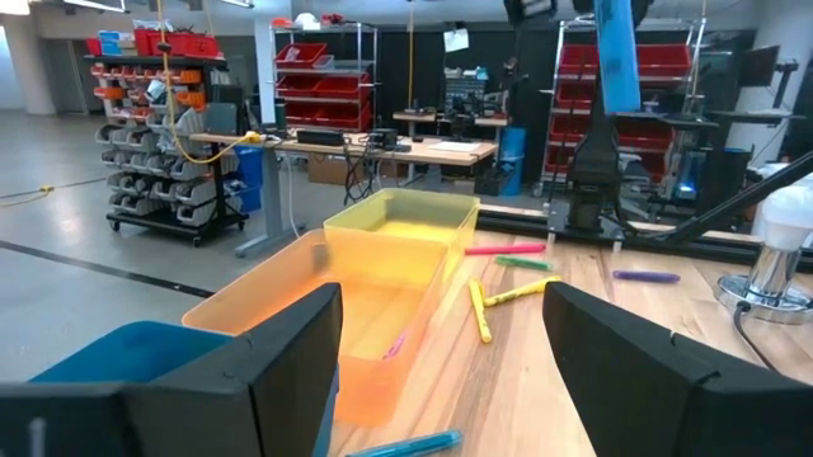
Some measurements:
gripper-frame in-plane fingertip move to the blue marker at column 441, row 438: Right: 0.01 m; down: 0.19 m.
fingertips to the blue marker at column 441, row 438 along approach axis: 0.14 m.
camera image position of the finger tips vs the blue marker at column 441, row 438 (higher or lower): Higher.
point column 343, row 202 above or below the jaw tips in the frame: Above.
